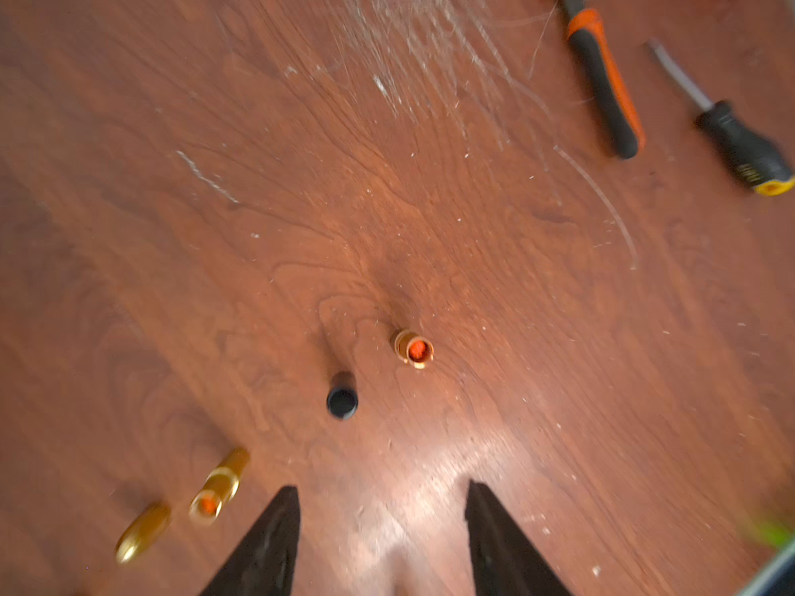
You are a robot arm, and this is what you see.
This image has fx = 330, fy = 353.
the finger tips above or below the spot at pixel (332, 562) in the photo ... above
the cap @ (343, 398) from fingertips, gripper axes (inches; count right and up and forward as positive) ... -1.1, -2.2, 4.0
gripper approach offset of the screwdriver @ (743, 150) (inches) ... 9.3
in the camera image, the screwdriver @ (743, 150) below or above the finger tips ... above
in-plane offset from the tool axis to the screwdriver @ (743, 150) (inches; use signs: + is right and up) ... 11.5, 2.8
